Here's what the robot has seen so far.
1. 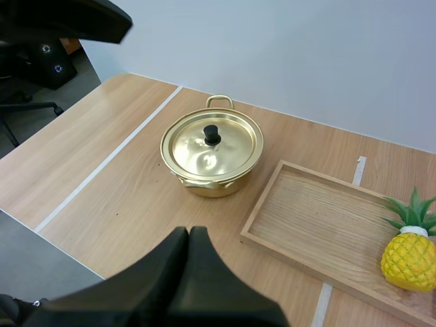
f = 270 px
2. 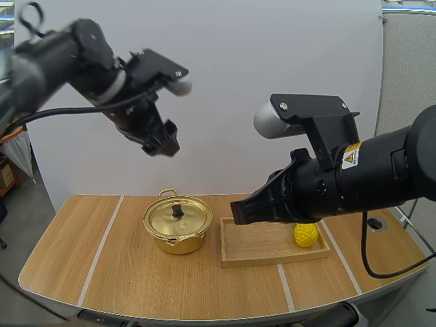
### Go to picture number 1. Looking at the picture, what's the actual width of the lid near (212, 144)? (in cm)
16.9

